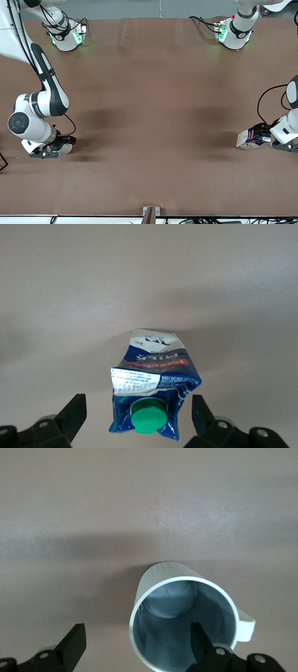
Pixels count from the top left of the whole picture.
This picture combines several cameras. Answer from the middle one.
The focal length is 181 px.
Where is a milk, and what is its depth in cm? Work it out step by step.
Position in the image: (154, 373)
Edge pixels: (111, 378), (194, 389)
Size in the image = √((194 − 111)² + (389 − 378)²) = 84 px
Physical size ≈ 6.3 cm
Depth = focal length × physical size ÷ size in the image = 181 × 6.3 ÷ 84 = 13.6 cm
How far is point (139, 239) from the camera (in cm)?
29.2
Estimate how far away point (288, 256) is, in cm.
29.5
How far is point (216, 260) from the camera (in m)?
0.297
